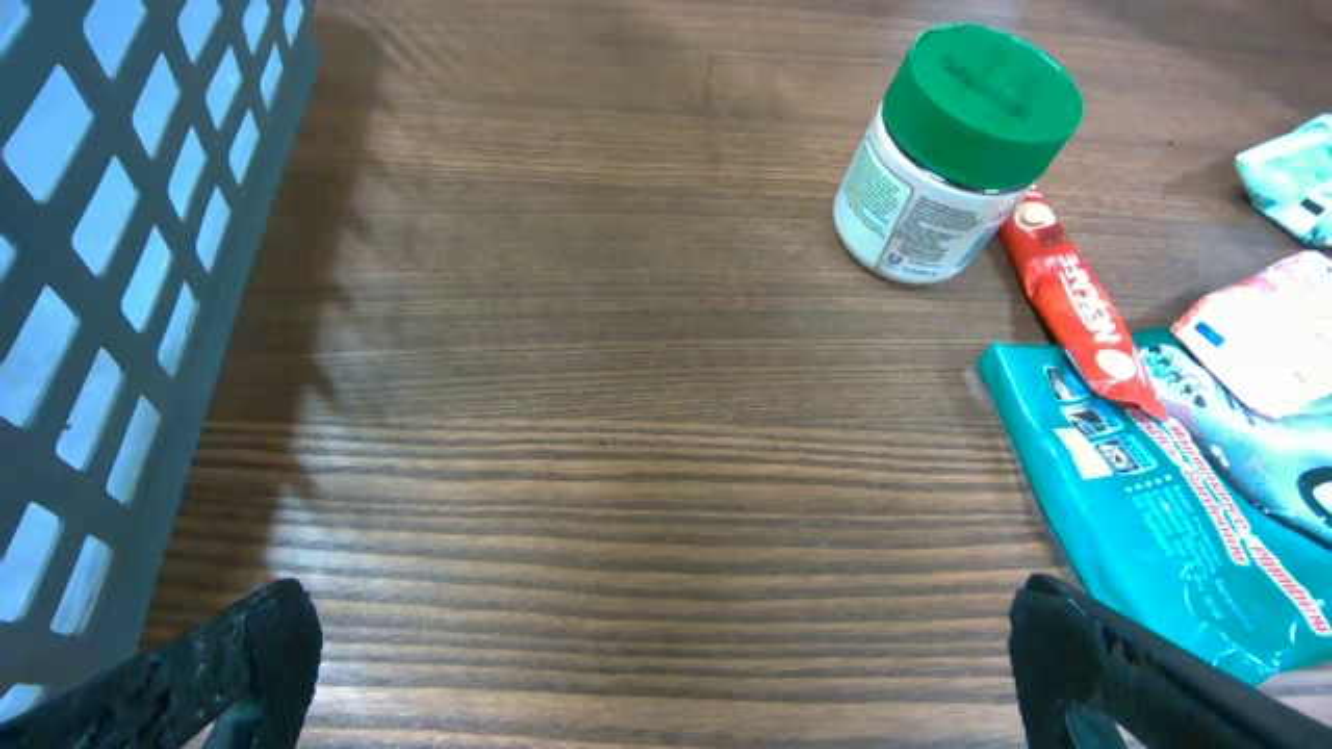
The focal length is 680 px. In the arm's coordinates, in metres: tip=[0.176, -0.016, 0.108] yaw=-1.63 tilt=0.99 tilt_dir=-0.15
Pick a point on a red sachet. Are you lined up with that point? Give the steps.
Red sachet: pixel (1062, 283)
Where the gripper would land if lowered straight down: (612, 693)
Error right in the picture ≈ 0.186 m
Error up in the picture ≈ 0.161 m
Picture right, in the arm's axes = (cos(yaw), sin(yaw)) = (cos(-1.63), sin(-1.63)) = (-0.059, -0.998)
Picture up, in the arm's axes = (-sin(yaw), cos(yaw)) = (0.998, -0.059)
Move = error right × picture right + error up × picture up = 0.186 × (-0.059, -0.998) + 0.161 × (0.998, -0.059) = (0.150, -0.195) m
New position = tip + move = (0.176, -0.016) + (0.150, -0.195) = (0.326, -0.211) m
Length of the move = √(0.150² + (-0.195)²) = 0.246 m
Lined up (within 0.02 m)? 0.246 ≥ 0.02, so no
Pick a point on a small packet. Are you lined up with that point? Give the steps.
Small packet: pixel (1256, 331)
Where the gripper would land if lowered straight down: (612, 693)
Error right in the picture ≈ 0.252 m
Error up in the picture ≈ 0.133 m
Picture right, in the arm's axes = (cos(yaw), sin(yaw)) = (cos(-1.63), sin(-1.63)) = (-0.059, -0.998)
Picture up, in the arm's axes = (-sin(yaw), cos(yaw)) = (0.998, -0.059)
Move = error right × picture right + error up × picture up = 0.252 × (-0.059, -0.998) + 0.133 × (0.998, -0.059) = (0.118, -0.259) m
New position = tip + move = (0.176, -0.016) + (0.118, -0.259) = (0.294, -0.275) m
Length of the move = √(0.118² + (-0.259)²) = 0.285 m
Lined up (within 0.02 m)? 0.285 ≥ 0.02, so no
